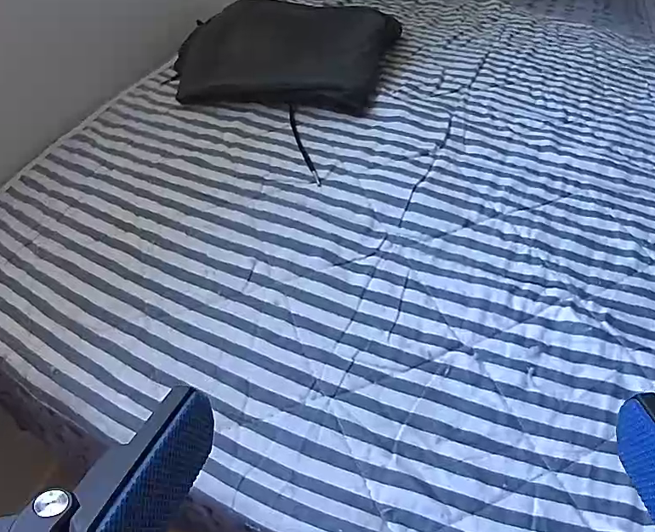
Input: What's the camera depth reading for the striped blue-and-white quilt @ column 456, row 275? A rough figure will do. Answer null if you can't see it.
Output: Approximately 481 millimetres.
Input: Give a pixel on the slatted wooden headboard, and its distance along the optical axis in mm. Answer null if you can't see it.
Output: null
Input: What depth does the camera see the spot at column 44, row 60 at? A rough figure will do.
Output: Its depth is about 553 millimetres.
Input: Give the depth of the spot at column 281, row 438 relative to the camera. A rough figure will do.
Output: That's 382 millimetres.
